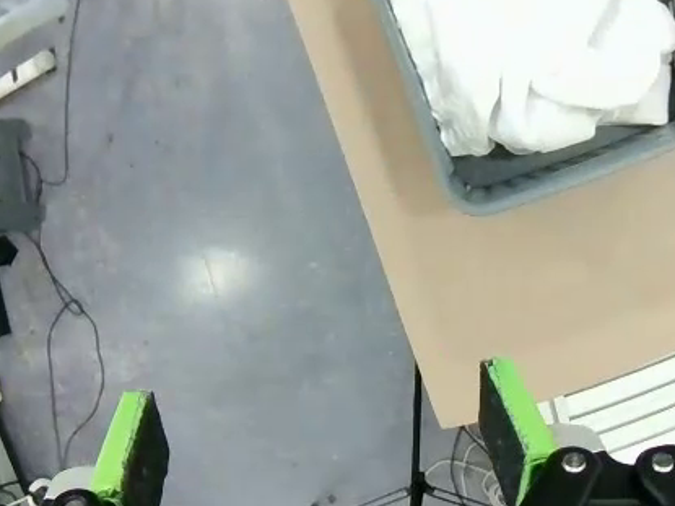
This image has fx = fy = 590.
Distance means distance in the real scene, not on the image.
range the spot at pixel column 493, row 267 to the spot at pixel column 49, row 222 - 147 cm
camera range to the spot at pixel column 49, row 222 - 157 cm
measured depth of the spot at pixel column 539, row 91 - 34 cm
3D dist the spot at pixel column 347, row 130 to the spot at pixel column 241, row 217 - 99 cm
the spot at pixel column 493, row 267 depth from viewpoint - 46 cm
